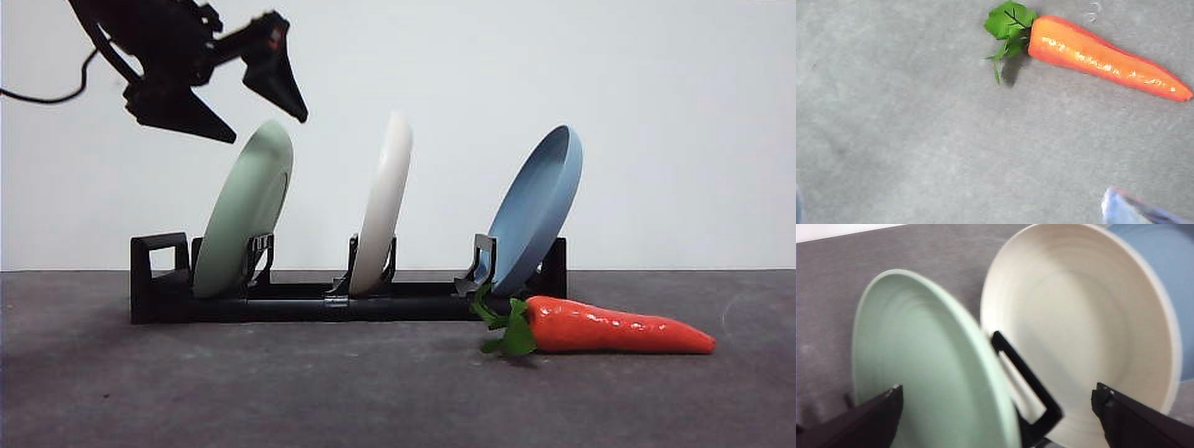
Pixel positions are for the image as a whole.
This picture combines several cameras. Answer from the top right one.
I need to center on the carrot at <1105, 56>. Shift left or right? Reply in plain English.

Aligning the TCP with the carrot at <1105, 56> requires a shift to the right.

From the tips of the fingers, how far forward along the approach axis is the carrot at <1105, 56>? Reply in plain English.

The axial distance from the jaws to the carrot at <1105, 56> is 24.1 centimeters.

